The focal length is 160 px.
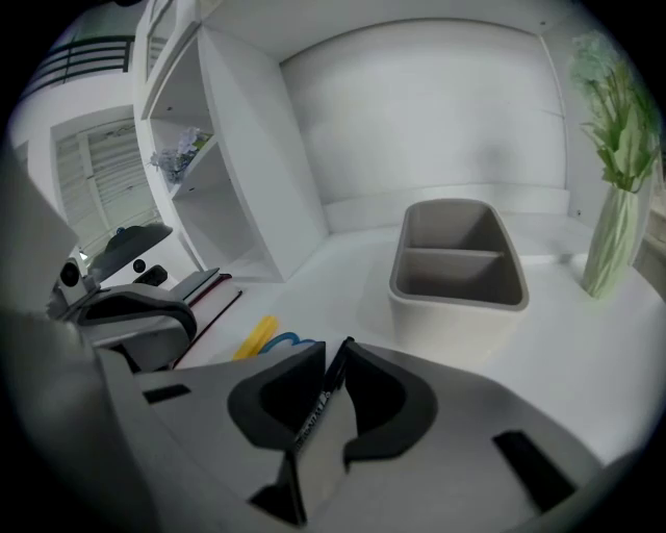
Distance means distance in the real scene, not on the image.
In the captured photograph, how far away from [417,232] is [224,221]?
49.1 centimetres

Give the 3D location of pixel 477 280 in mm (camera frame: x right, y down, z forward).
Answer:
(116, 13, 104)

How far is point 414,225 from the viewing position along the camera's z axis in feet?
0.521

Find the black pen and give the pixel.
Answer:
(322,402)

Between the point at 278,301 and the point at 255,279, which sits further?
the point at 255,279

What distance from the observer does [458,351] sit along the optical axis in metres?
0.089

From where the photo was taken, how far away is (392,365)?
0.066m

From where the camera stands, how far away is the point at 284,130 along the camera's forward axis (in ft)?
0.854

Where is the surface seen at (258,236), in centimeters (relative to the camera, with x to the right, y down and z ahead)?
(-11.9, -4.3, 22.2)

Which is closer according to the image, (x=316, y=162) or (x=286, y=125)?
(x=286, y=125)

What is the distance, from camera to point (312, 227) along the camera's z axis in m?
0.357

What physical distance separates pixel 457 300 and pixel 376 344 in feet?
0.266

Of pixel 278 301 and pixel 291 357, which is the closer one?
pixel 291 357

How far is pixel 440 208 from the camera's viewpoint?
143 mm

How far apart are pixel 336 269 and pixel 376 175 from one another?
25.2cm

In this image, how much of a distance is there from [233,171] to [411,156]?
34.8 cm

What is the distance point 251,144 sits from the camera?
7.54 inches

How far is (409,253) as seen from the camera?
12.3 cm
